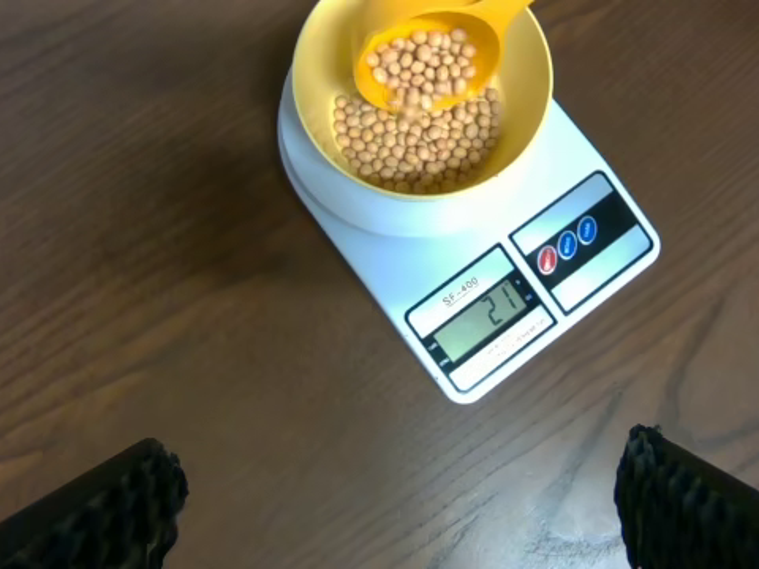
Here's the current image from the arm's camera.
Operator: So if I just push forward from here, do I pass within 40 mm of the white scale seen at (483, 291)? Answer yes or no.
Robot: No
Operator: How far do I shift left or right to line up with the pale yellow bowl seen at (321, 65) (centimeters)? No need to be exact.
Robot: Left 4 cm
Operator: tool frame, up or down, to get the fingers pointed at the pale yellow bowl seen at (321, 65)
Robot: Up
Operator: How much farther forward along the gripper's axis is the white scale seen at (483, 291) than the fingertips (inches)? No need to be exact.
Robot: Approx. 7 in
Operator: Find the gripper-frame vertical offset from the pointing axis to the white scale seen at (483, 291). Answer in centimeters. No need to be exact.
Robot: Down 6 cm
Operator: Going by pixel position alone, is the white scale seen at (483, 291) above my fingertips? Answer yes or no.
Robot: Yes
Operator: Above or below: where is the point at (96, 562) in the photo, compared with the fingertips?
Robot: Below
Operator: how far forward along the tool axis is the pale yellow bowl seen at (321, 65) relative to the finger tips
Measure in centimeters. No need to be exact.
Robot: Approx. 20 cm
